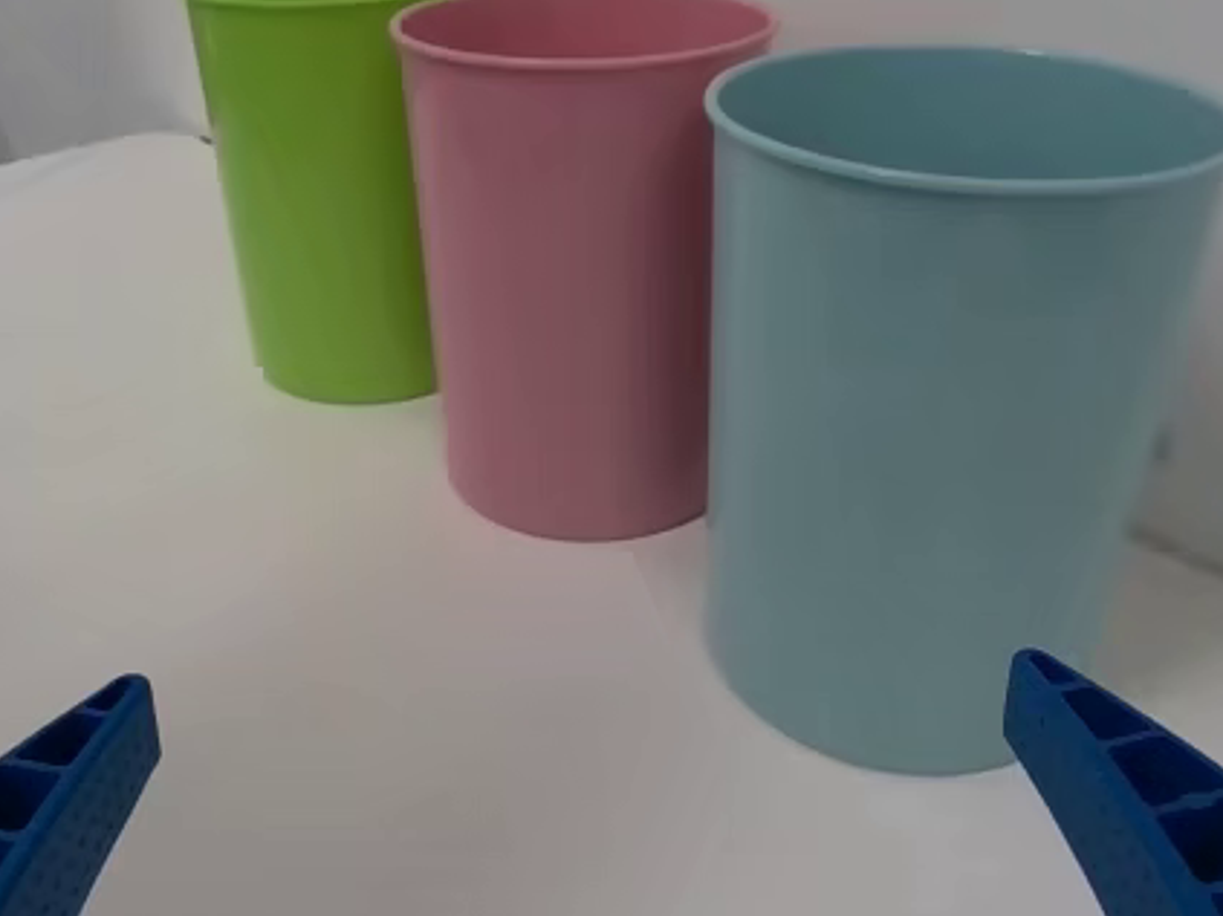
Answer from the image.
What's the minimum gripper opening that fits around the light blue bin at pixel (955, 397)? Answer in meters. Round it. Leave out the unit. 0.14
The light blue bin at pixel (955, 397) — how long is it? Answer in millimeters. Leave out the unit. 265
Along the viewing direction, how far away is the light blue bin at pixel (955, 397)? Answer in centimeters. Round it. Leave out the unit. 33
